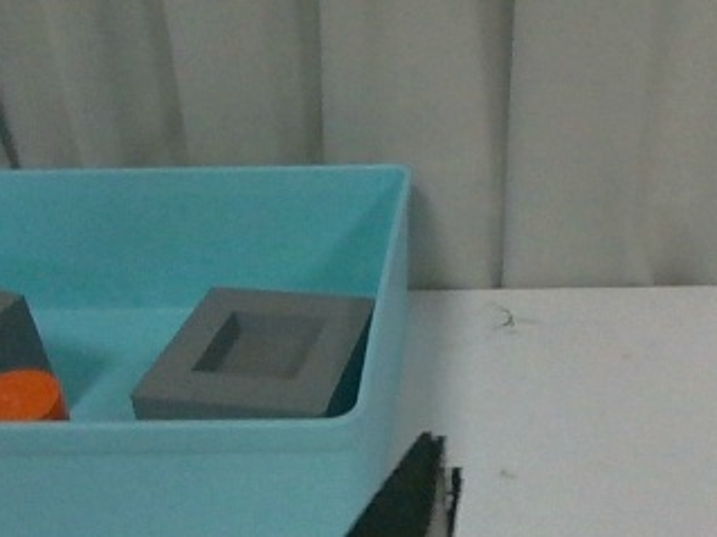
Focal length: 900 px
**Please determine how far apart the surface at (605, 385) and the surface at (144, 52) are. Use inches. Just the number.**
13.2

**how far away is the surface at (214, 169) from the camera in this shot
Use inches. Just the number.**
22.3

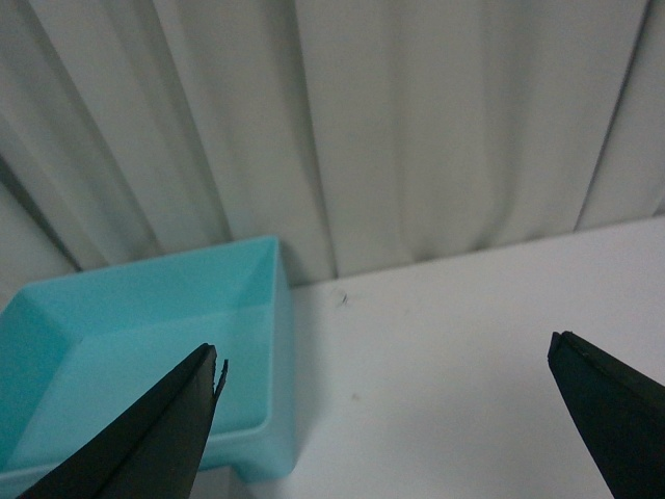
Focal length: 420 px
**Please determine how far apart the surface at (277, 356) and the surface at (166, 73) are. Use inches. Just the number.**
10.6

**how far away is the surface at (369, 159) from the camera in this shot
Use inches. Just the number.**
16.8

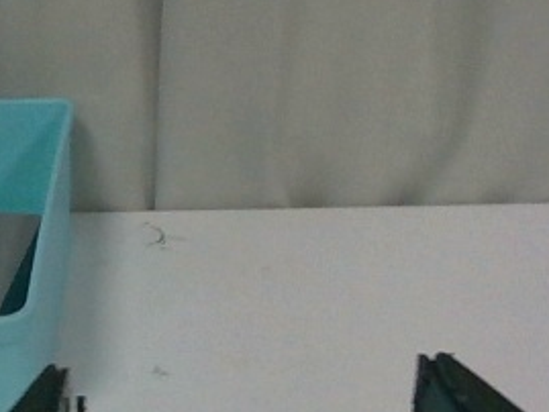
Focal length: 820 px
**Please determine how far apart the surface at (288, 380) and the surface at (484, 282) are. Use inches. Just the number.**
6.7

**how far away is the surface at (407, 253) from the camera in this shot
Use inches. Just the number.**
23.6

